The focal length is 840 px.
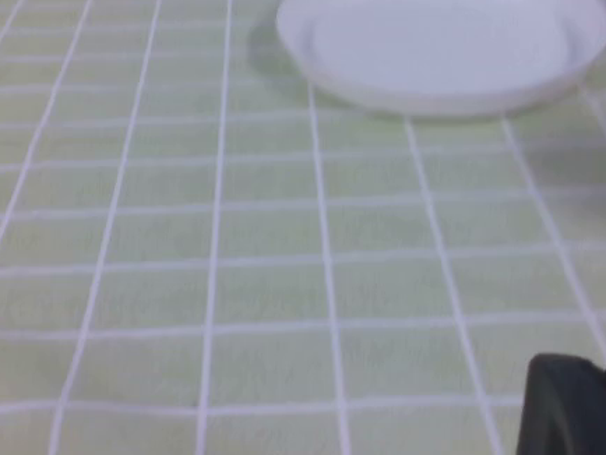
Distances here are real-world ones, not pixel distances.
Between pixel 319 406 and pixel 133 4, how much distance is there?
16.58 inches

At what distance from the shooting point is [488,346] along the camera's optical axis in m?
0.335

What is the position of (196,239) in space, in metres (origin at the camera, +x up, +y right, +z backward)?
(-0.006, -0.051, -0.402)

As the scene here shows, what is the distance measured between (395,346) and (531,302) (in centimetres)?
6.2

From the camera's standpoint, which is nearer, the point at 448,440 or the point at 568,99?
the point at 448,440

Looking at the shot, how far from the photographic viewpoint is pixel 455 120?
0.470m

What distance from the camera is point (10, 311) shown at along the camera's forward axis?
367 mm

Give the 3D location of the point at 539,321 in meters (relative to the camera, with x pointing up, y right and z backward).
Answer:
(-0.038, 0.095, -0.344)

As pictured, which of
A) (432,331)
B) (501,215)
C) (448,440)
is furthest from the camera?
(501,215)

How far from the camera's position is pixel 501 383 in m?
0.319

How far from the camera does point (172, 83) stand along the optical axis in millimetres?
533

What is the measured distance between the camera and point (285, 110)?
0.496 m

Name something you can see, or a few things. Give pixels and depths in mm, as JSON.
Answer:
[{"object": "white plate", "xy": [441, 31], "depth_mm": 551}]

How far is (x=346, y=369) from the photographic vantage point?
0.329 m

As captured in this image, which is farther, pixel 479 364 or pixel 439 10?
pixel 439 10

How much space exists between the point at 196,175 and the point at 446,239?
13.9 cm

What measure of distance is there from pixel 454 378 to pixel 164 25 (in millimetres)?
381

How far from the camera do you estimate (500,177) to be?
0.426 metres
